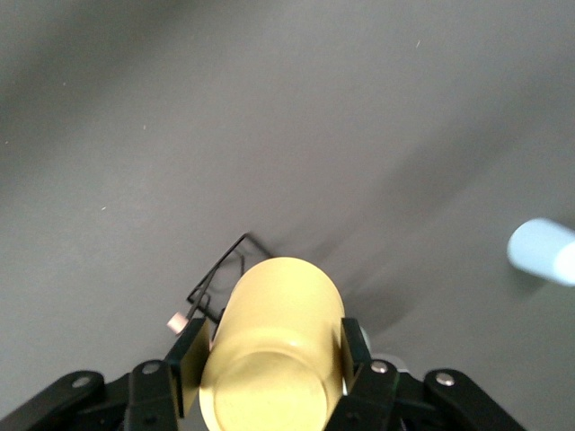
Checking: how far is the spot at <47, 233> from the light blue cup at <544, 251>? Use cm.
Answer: Best guess: 67.1cm.
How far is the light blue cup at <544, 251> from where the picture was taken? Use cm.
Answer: Its depth is about 44.1cm.
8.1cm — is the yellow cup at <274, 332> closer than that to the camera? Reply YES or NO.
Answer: NO
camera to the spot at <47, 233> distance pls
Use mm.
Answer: I'd estimate 487mm.
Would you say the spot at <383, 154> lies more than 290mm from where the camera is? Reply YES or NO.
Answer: YES
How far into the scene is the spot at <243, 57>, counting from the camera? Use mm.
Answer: That's 447mm.
